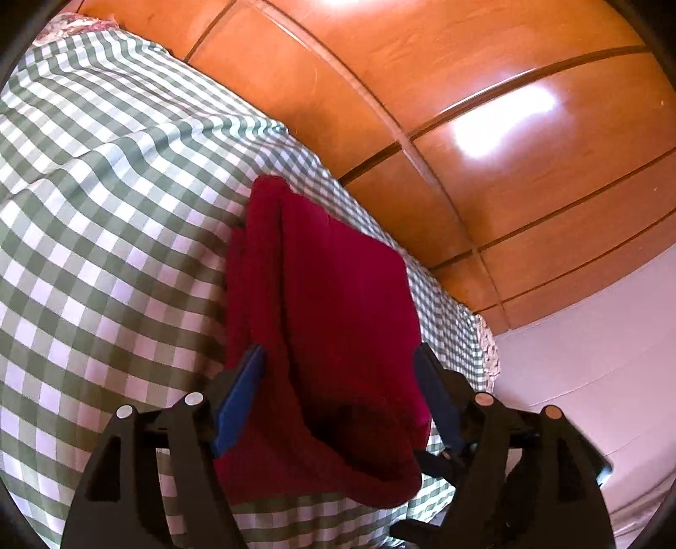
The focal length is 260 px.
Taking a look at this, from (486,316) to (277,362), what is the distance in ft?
3.49

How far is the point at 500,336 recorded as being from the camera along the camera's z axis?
3.670 feet

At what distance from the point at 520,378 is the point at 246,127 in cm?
138.5

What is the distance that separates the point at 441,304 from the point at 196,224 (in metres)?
0.57

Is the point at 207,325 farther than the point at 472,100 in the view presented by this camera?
No

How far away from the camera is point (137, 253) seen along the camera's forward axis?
0.14m

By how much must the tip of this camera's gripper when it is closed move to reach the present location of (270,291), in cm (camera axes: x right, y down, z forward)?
(-3.9, -2.9, 2.9)

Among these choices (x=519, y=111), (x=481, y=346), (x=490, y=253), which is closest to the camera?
(x=519, y=111)

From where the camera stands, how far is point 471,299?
0.84 m

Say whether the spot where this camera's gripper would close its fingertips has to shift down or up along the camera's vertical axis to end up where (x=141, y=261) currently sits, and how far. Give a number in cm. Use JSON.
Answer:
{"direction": "up", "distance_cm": 5.0}

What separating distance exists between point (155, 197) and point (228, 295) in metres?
0.10

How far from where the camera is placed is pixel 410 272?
1.620 feet

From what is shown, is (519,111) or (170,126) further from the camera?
(519,111)

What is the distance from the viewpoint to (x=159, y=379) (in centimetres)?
12.5

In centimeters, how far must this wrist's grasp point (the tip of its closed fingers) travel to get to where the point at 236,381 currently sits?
5.6

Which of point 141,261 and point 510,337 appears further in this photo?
point 510,337

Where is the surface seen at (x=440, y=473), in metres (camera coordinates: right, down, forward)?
(0.079, 0.141, 0.142)

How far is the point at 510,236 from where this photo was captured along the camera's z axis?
1.871ft

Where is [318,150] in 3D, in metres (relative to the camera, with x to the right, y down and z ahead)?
(-0.027, -0.238, 0.425)

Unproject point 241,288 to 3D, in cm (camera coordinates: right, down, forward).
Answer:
(-6.9, 0.4, 18.5)

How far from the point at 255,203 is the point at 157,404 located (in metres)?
0.16

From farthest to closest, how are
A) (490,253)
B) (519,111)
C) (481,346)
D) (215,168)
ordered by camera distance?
(481,346) > (490,253) > (519,111) > (215,168)

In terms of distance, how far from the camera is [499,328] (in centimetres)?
105.0

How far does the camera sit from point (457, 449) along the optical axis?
0.07m

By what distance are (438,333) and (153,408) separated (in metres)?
0.53

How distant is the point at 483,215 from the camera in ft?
1.72

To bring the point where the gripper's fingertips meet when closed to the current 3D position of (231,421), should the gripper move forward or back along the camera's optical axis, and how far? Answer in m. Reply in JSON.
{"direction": "back", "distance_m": 0.054}
